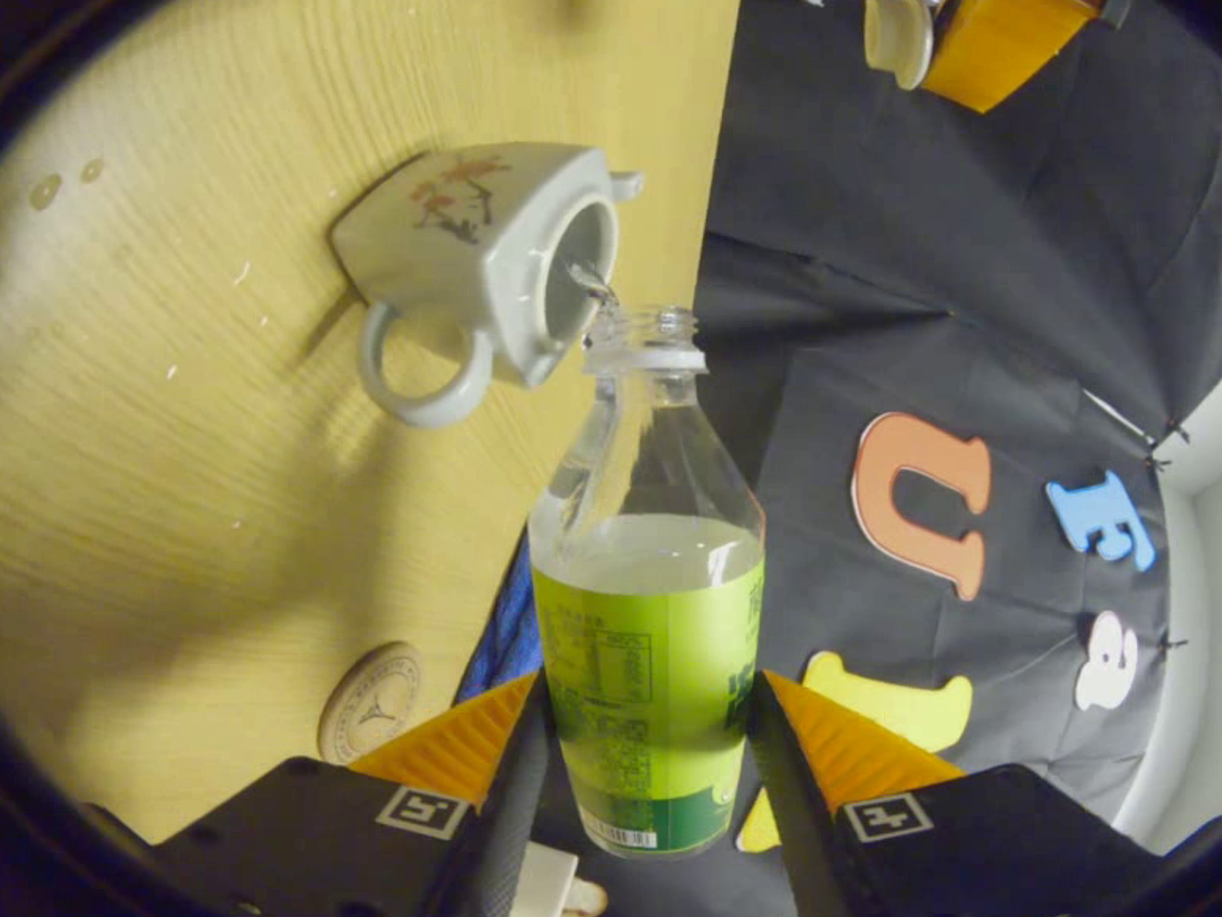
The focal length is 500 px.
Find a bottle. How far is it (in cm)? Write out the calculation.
Location: (647, 516)
Edge pixels: (535, 581), (761, 581)
Apparent size = 761 − 535 = 226 px
Real size ≈ 5.2 cm
Depth = focal length × real size ÷ apparent size = 500 × 5.2 ÷ 226 = 11.5 cm
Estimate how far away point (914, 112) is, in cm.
67.2
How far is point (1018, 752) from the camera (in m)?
0.549
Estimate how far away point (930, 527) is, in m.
0.719
